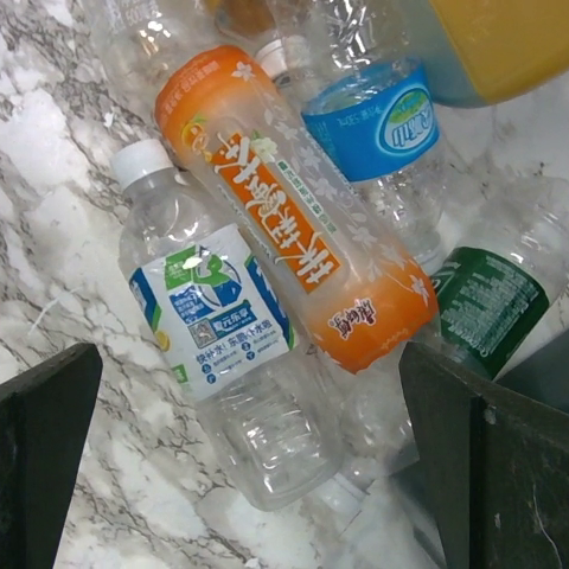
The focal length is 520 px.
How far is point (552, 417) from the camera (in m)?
0.089
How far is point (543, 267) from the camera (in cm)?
28.1
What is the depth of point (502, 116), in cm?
35.2
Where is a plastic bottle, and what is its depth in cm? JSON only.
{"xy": [362, 94], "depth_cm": 24.0}
